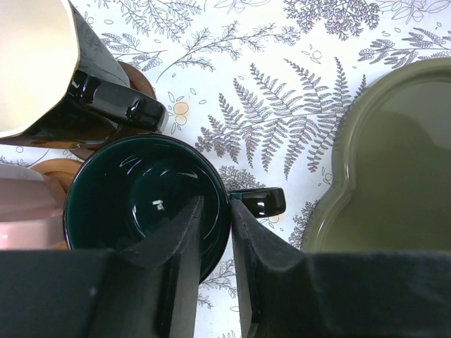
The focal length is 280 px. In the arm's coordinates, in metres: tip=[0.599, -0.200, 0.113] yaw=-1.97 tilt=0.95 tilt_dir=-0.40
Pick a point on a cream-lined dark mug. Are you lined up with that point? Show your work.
Cream-lined dark mug: at (68, 98)
Spot straight below the gripper: (217, 204)
Gap right in the picture ≈ -0.067 m
Gap up in the picture ≈ 0.049 m
Picture right, in the arm's axes = (cos(yaw), sin(yaw)) = (cos(-1.97), sin(-1.97)) = (-0.389, -0.921)
Picture up, in the arm's axes = (-sin(yaw), cos(yaw)) = (0.921, -0.389)
Move = gap right × picture right + gap up × picture up = -0.067 × (-0.389, -0.921) + 0.049 × (0.921, -0.389) = (0.071, 0.043) m
Target = tip + move = (0.599, -0.200) + (0.071, 0.043) = (0.670, -0.157) m
Distance to move = √(0.071² + 0.043²) = 0.083 m
Lined up (within 0.02 m)? 0.083 ≥ 0.02, so no
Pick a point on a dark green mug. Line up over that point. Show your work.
Dark green mug: at (135, 184)
Spot straight below the gripper: (217, 204)
Gap right in the picture ≈ -0.054 m
Gap up in the picture ≈ 0.011 m
Picture right, in the arm's axes = (cos(yaw), sin(yaw)) = (cos(-1.97), sin(-1.97)) = (-0.389, -0.921)
Picture up, in the arm's axes = (-sin(yaw), cos(yaw)) = (0.921, -0.389)
Move = gap right × picture right + gap up × picture up = -0.054 × (-0.389, -0.921) + 0.011 × (0.921, -0.389) = (0.031, 0.045) m
Target = tip + move = (0.599, -0.200) + (0.031, 0.045) = (0.630, -0.155) m
Distance to move = √(0.031² + 0.045²) = 0.055 m
Lined up already (within 0.02 m)? 0.055 ≥ 0.02, so no
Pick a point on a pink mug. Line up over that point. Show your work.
Pink mug: at (35, 221)
Spot straight below the gripper: (217, 204)
Gap right in the picture ≈ -0.088 m
Gap up in the picture ≈ -0.008 m
Picture right, in the arm's axes = (cos(yaw), sin(yaw)) = (cos(-1.97), sin(-1.97)) = (-0.389, -0.921)
Picture up, in the arm's axes = (-sin(yaw), cos(yaw)) = (0.921, -0.389)
Move = gap right × picture right + gap up × picture up = -0.088 × (-0.389, -0.921) + (-0.008) × (0.921, -0.389) = (0.027, 0.084) m
Target = tip + move = (0.599, -0.200) + (0.027, 0.084) = (0.626, -0.116) m
Distance to move = √(0.027² + 0.084²) = 0.088 m
Lined up already (within 0.02 m)? 0.088 ≥ 0.02, so no
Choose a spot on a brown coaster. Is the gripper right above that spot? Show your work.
Brown coaster: at (139, 84)
Spot straight below the gripper: (217, 204)
Gap right in the picture ≈ -0.067 m
Gap up in the picture ≈ 0.098 m
Picture right, in the arm's axes = (cos(yaw), sin(yaw)) = (cos(-1.97), sin(-1.97)) = (-0.389, -0.921)
Picture up, in the arm's axes = (-sin(yaw), cos(yaw)) = (0.921, -0.389)
Move = gap right × picture right + gap up × picture up = -0.067 × (-0.389, -0.921) + 0.098 × (0.921, -0.389) = (0.116, 0.024) m
Target = tip + move = (0.599, -0.200) + (0.116, 0.024) = (0.715, -0.176) m
Distance to move = √(0.116² + 0.024²) = 0.118 m
Lined up (within 0.02 m)? 0.118 ≥ 0.02, so no
